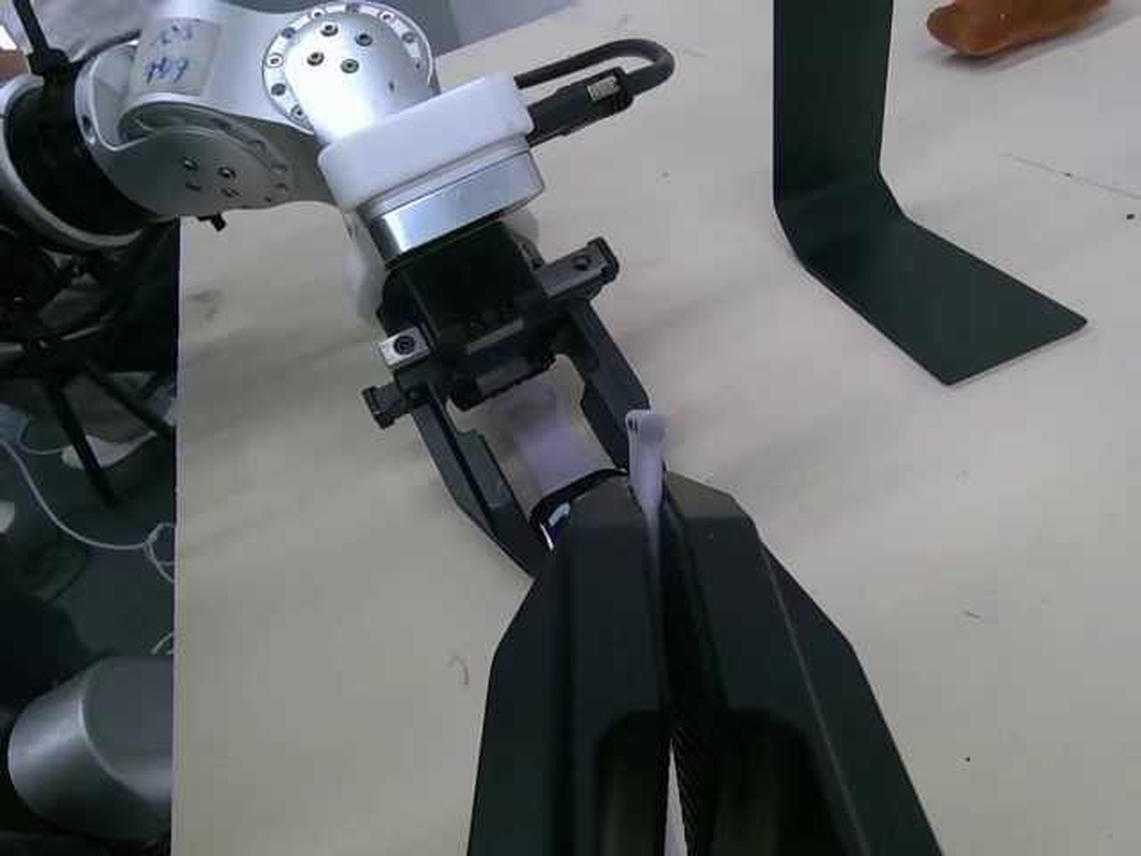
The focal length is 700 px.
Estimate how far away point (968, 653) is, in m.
0.161
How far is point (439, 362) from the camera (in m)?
0.206
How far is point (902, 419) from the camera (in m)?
0.218
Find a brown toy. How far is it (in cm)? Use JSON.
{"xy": [981, 27], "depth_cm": 38.2}
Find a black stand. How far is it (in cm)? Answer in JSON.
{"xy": [952, 311], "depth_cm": 24.8}
